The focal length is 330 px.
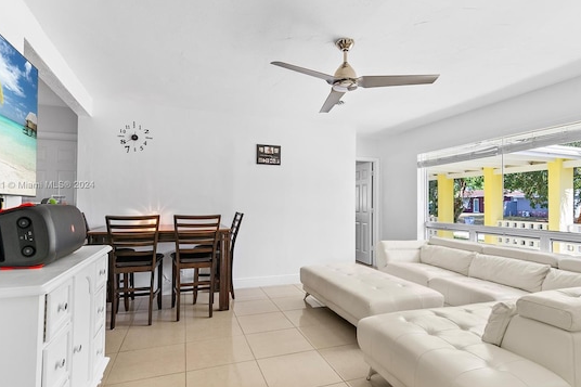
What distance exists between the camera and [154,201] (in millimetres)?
4303

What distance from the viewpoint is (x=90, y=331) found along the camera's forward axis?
1.96m

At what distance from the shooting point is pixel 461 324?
2.03 metres

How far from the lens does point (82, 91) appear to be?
3632 mm

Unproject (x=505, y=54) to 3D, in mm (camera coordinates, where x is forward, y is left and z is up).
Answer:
(2722, -1844, 1189)

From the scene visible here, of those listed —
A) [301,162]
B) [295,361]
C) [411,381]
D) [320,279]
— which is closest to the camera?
[411,381]

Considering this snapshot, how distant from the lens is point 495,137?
4.02 meters

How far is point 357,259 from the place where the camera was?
264 inches

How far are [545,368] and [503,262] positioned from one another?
2.16 meters

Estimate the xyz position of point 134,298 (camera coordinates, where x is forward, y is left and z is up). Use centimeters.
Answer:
(409, 188, -127)

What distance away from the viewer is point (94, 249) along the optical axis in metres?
2.06

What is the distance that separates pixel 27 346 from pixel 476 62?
355 cm

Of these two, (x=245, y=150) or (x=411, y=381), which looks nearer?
(x=411, y=381)

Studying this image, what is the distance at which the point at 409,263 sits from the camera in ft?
14.1

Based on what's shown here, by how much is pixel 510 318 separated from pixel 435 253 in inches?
103

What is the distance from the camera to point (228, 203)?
463cm

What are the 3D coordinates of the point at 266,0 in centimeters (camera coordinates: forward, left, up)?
(204, 15, 121)

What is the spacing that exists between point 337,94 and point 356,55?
1.34ft

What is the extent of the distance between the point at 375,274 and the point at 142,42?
303 centimetres

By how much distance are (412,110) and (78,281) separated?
13.7 ft

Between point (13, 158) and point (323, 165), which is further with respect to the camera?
point (323, 165)

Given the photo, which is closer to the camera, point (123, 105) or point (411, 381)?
point (411, 381)

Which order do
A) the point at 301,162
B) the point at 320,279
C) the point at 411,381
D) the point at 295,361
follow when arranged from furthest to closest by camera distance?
1. the point at 301,162
2. the point at 320,279
3. the point at 295,361
4. the point at 411,381
